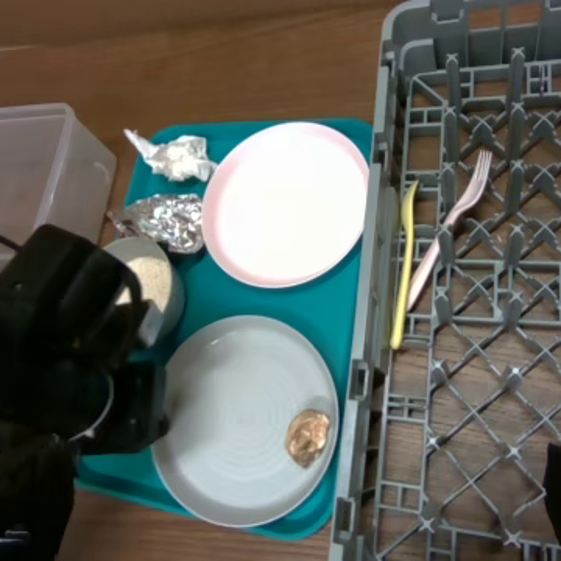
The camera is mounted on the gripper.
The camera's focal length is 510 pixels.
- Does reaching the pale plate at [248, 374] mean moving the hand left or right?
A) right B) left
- B
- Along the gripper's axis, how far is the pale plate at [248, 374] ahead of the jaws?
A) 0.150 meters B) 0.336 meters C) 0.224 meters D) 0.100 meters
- B
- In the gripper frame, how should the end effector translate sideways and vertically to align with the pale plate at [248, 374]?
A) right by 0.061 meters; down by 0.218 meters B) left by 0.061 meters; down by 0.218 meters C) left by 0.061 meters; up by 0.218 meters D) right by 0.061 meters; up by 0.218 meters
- B
